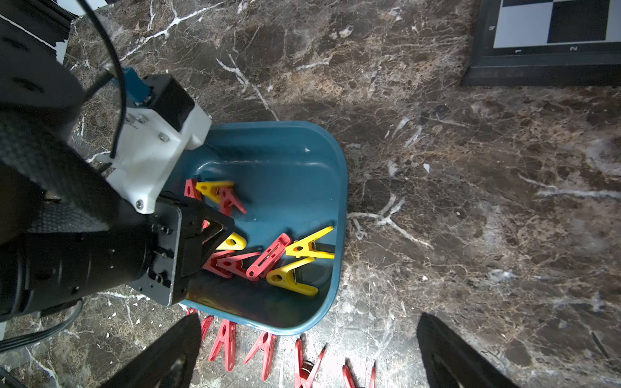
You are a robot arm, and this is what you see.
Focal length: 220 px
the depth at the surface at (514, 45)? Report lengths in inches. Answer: Roughly 7in.
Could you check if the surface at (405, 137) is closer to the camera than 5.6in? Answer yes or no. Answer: no
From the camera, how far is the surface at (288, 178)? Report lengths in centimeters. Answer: I'd say 26cm.
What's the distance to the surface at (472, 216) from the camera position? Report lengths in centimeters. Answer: Maybe 19cm.
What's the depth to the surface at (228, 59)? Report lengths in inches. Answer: 13in or so.
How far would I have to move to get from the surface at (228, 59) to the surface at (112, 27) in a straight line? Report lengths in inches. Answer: Straight line: 13in.
